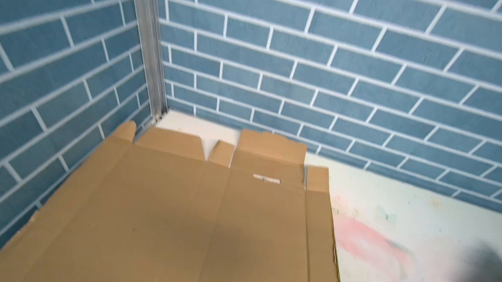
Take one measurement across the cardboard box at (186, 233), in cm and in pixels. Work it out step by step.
Real size ≈ 49.1 cm
Edges: (17, 233), (332, 233)
Apparent size = 332 - 17 = 315 px
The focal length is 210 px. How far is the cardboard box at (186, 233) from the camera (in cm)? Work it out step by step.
Distance = focal length × real size / apparent size = 210 × 49.1 / 315 = 32.7 cm
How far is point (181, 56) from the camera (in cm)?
49.3
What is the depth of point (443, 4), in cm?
32.6
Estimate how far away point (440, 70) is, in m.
0.38
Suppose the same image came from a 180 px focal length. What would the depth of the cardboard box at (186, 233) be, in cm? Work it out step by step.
Distance = focal length × real size / apparent size = 180 × 49.1 / 315 = 28.1 cm
